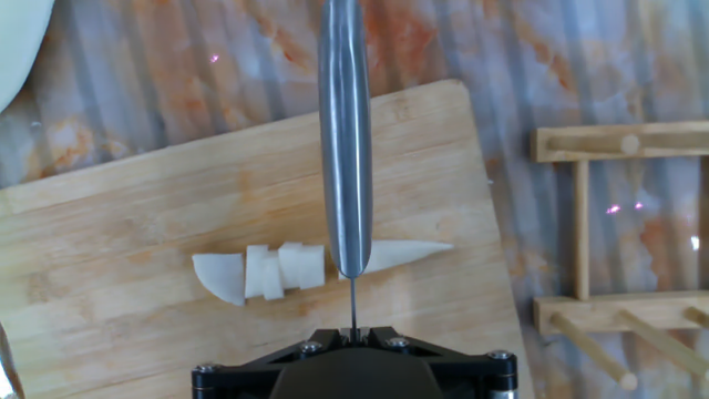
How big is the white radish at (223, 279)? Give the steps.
Physical size ≈ 2.7 cm
Opposite edges: (199, 279), (243, 279)
Apparent size = 243 − 199 = 44 px
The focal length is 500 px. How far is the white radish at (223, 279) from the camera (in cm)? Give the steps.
Distance = focal length × physical size ÷ apparent size = 500 × 2.7 ÷ 44 = 30.7 cm
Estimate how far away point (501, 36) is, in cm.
33.0
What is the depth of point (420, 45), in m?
0.331
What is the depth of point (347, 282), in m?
0.329
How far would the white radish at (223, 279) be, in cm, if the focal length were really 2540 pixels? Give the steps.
Distance = focal length × physical size ÷ apparent size = 2540 × 2.7 ÷ 44 = 155.9 cm
